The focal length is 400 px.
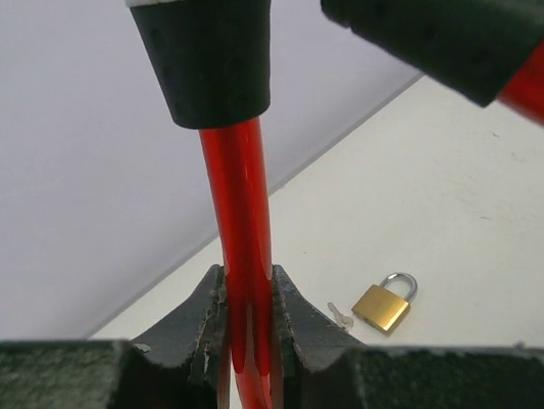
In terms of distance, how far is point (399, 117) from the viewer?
0.67 m

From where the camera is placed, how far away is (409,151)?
60.3 centimetres

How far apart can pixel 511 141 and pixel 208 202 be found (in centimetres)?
43.5

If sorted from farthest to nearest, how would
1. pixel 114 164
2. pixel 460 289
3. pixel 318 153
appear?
pixel 318 153, pixel 114 164, pixel 460 289

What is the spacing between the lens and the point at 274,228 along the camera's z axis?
0.60 metres

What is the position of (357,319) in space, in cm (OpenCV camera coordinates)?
(9.4, 12.7, 44.0)

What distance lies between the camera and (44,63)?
1.505ft

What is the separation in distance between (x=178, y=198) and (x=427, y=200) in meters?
0.35

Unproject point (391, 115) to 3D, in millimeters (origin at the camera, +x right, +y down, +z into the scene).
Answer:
(198, -148, 685)

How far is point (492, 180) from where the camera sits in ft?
1.65

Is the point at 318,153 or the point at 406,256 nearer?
the point at 406,256

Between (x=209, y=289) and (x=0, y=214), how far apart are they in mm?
503

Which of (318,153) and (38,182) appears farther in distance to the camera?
(318,153)

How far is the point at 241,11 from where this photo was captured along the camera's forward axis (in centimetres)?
8.6

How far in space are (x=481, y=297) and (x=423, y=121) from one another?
324 mm

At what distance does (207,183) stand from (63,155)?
0.21m

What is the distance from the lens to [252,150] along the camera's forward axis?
0.10 m

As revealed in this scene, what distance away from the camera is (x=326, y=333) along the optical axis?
0.08 m

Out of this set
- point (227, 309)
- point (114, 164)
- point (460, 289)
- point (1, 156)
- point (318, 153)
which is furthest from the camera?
point (318, 153)

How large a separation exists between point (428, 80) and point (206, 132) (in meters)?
0.70

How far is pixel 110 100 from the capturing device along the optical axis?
0.51 metres

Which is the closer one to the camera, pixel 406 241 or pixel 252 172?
pixel 252 172

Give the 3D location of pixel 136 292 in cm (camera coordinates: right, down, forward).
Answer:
(-22.0, 14.3, 63.1)
